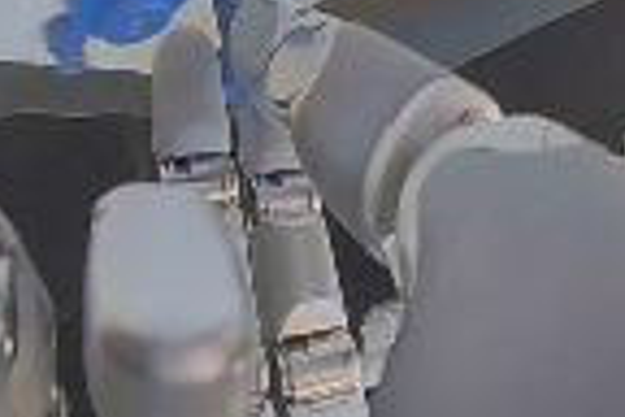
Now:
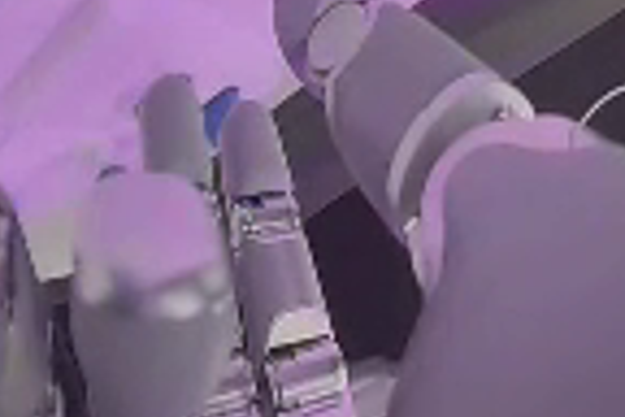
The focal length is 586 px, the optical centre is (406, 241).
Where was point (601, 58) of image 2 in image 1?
out of view
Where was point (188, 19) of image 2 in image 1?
out of view
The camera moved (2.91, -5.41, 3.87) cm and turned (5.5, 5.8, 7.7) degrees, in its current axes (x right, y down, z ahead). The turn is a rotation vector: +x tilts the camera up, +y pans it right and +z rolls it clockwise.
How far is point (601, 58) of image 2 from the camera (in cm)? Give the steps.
In image 1: out of view, so can't triangulate
Estimated depth ~ 69.0 cm
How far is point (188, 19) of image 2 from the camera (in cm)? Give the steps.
In image 1: out of view, so can't triangulate
Estimated depth ~ 18.8 cm
